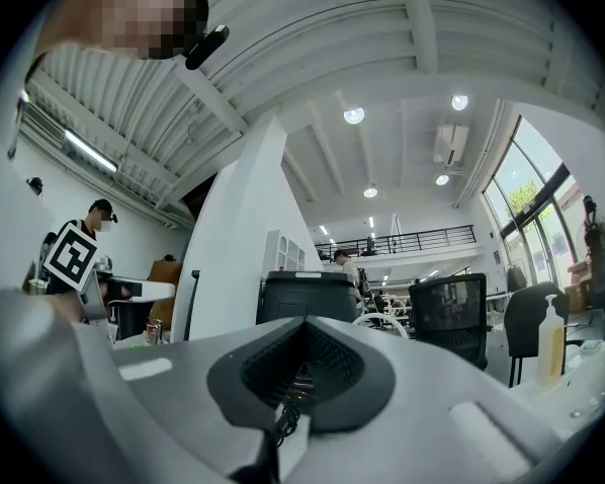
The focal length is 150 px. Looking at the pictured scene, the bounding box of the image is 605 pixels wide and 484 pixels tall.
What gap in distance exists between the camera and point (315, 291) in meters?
0.776

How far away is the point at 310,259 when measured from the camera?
11.740ft

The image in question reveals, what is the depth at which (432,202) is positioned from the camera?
535.4cm

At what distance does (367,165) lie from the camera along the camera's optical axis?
5.301 m

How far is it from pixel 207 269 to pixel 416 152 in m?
6.609

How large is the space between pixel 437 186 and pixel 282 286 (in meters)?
7.932

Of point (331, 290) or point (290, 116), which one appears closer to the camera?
point (331, 290)

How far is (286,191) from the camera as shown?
309.8 centimetres

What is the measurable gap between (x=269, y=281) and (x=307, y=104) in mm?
1429

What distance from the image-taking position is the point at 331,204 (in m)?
7.118

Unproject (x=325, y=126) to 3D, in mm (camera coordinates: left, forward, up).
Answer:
(-756, 4383, 3908)

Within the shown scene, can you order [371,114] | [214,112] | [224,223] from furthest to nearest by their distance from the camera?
[371,114]
[214,112]
[224,223]

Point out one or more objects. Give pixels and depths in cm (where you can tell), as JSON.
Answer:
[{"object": "railed mezzanine", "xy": [426, 240], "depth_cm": 535.0}, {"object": "white ribbed ceiling", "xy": [315, 44]}]

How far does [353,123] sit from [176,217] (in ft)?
16.015

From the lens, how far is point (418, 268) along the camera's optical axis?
18.612 feet

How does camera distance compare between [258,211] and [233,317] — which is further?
[258,211]

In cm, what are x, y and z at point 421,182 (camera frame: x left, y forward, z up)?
(-508.9, 530.5, 253.3)

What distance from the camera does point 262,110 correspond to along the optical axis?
1.294 metres
